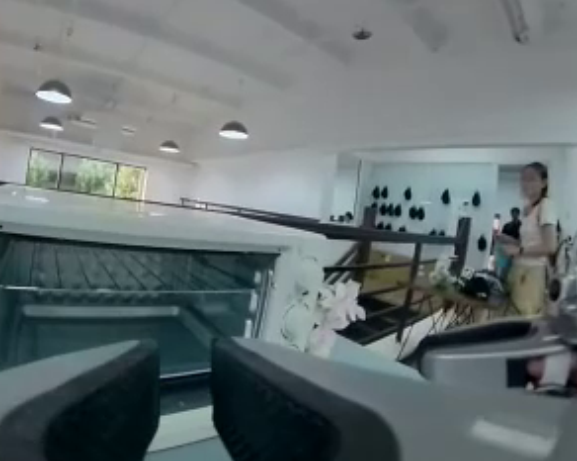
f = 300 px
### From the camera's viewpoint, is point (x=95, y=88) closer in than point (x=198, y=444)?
No

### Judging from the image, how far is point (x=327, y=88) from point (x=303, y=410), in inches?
209.2

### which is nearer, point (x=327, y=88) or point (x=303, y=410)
point (x=303, y=410)

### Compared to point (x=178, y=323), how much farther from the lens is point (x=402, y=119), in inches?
142.6

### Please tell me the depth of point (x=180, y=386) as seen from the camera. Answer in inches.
14.4

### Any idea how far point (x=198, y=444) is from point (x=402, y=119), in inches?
178.0

